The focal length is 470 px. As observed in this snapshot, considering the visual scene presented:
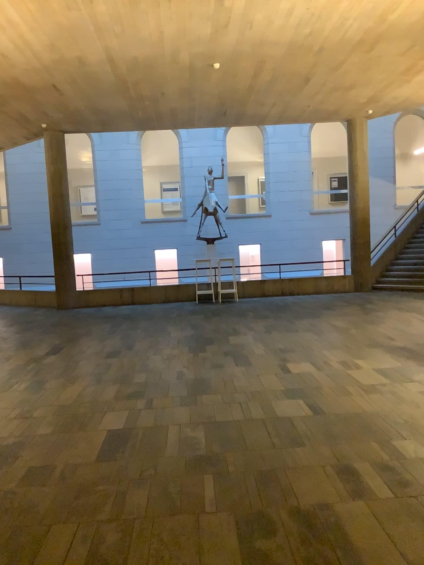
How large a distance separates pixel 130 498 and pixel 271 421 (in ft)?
4.92

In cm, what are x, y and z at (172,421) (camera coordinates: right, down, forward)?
(-34, 126, 407)

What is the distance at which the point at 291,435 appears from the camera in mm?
3686

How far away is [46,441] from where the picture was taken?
3.77m

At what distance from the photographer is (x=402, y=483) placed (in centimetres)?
291

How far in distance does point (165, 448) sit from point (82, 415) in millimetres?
1138

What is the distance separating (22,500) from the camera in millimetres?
2881

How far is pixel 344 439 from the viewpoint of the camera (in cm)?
357

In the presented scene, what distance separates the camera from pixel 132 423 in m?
4.05

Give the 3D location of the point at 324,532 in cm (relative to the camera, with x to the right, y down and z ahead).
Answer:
(59, 134, 246)

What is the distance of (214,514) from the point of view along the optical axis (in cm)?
267

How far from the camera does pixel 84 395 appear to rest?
16.0 feet

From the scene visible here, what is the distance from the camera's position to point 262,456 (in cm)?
333

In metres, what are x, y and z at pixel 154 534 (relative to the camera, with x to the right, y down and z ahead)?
(-0.30, 1.39, 2.52)
